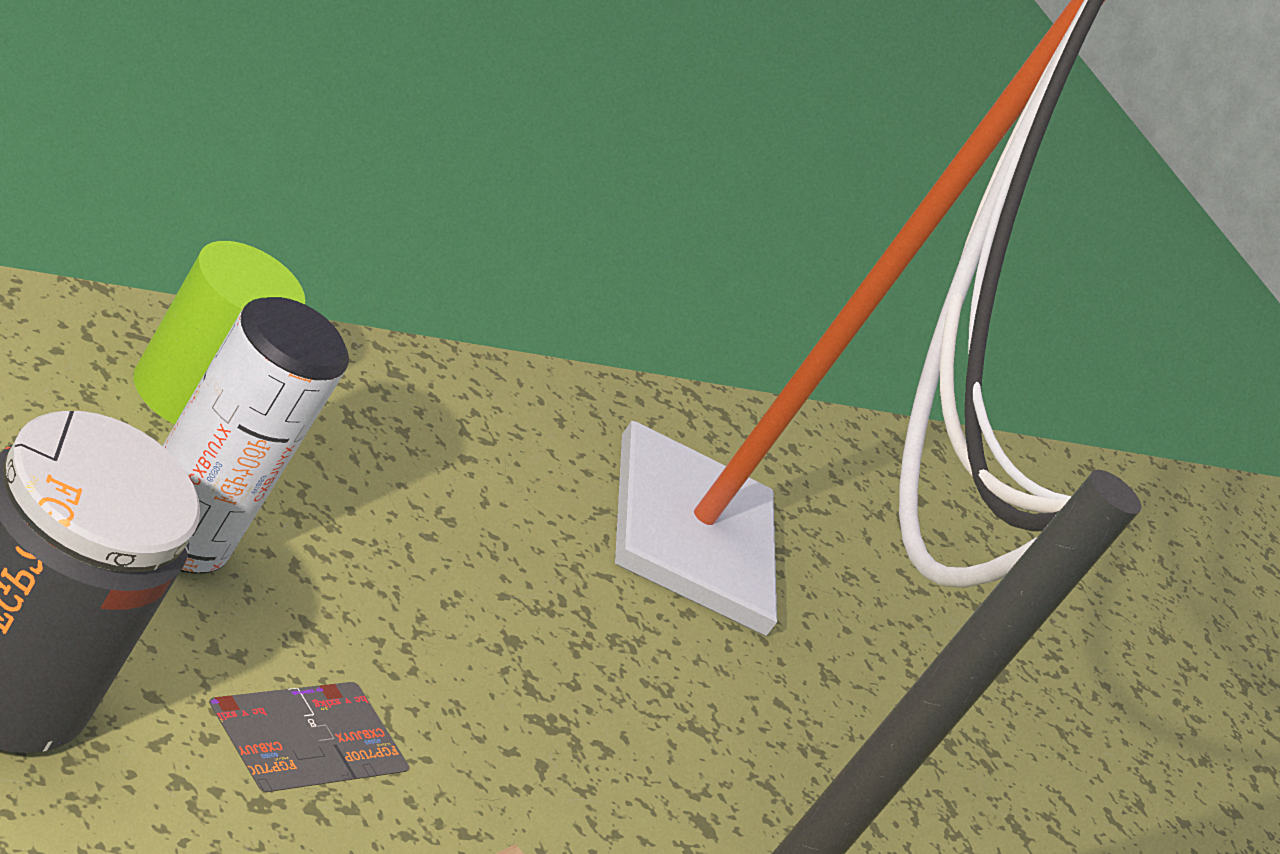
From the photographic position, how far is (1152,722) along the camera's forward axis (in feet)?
5.211

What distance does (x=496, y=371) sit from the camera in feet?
4.894

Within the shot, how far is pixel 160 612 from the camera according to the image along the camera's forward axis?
118.8 cm

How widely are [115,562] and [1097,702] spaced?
0.742 metres

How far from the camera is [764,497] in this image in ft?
4.966

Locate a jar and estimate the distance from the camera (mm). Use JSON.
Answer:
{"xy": [81, 565], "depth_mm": 1014}

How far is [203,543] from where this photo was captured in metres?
1.202

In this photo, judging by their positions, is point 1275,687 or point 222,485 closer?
point 222,485

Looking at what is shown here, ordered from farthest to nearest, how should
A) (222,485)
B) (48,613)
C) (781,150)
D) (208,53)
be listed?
(781,150) > (208,53) > (222,485) > (48,613)

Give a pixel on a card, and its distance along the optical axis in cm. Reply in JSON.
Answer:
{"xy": [308, 736], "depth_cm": 117.7}

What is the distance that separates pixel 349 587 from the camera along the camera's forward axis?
127.4 cm

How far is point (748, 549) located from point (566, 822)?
0.279 metres

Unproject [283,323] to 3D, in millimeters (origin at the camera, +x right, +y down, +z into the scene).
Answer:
(-158, -46, 1163)

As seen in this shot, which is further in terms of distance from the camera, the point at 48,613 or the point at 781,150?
the point at 781,150

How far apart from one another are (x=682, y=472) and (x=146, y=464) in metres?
0.486

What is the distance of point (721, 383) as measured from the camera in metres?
2.968

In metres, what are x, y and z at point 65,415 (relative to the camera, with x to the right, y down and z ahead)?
(-0.231, -0.005, 1.051)

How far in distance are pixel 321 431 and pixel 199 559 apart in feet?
0.543

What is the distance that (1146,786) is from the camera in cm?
152.9
